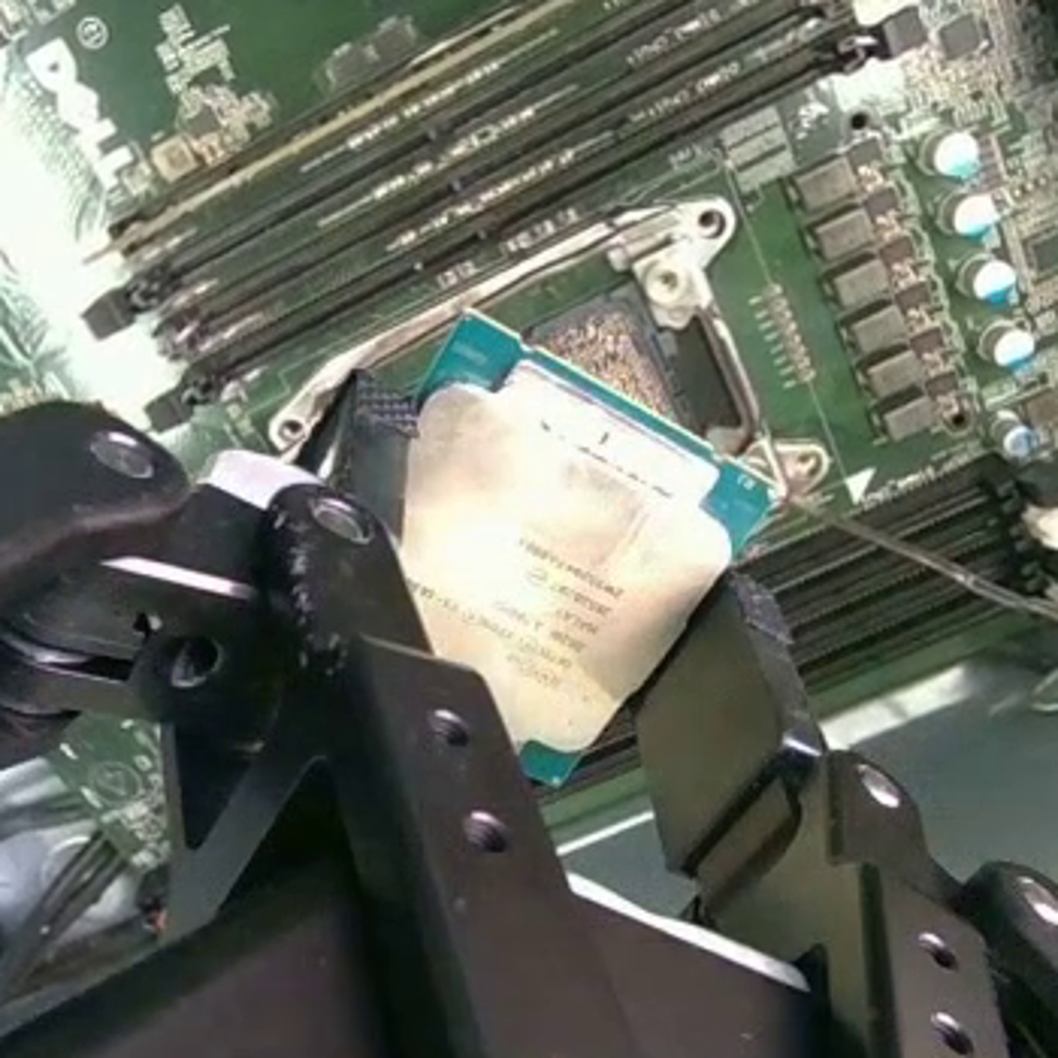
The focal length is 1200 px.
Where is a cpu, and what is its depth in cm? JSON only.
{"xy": [563, 566], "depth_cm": 15.0}
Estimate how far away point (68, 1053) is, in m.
0.06
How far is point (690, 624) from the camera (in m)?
0.15
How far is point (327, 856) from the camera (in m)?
0.09
